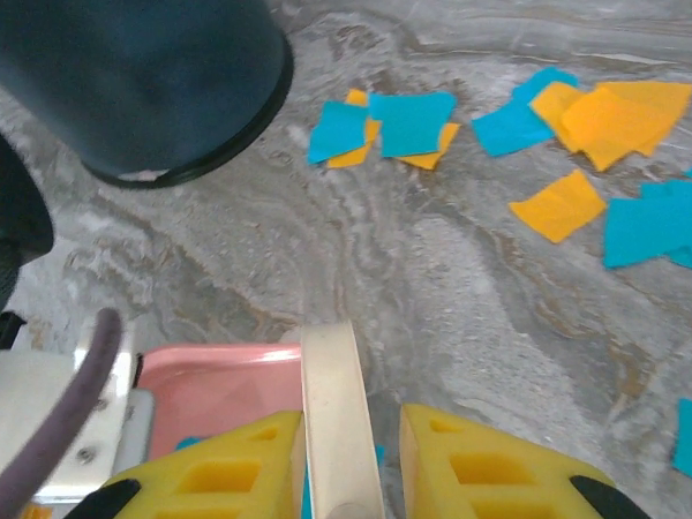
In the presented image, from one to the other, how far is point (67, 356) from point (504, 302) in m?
0.234

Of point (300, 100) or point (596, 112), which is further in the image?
point (300, 100)

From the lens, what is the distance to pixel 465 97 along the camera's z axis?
1.184 feet

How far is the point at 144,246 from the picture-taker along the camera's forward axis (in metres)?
0.368

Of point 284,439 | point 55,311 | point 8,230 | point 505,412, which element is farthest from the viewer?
point 55,311

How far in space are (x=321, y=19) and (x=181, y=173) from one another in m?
0.214

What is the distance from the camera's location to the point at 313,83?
409 mm

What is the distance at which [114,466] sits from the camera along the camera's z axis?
17.1 cm

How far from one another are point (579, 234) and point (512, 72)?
155mm

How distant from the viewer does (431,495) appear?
63 millimetres

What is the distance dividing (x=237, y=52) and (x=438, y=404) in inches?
11.62

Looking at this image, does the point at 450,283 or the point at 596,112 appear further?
the point at 596,112

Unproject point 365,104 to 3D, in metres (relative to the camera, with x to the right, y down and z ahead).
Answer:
(0.016, -0.131, 0.378)

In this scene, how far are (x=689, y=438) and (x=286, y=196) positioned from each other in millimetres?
293

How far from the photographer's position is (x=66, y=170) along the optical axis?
17.16 inches

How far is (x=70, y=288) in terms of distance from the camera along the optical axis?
1.202 feet

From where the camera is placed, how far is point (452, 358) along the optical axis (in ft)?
0.891

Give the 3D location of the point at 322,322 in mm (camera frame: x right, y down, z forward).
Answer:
(-16, 42, 301)

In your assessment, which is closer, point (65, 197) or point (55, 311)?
point (55, 311)

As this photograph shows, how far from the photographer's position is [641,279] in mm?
266

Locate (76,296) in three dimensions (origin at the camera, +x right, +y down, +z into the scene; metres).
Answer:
(-0.217, 0.030, 0.361)

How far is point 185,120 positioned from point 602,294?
1.041 feet

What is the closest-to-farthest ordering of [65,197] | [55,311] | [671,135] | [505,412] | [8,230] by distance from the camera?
[8,230], [505,412], [671,135], [55,311], [65,197]
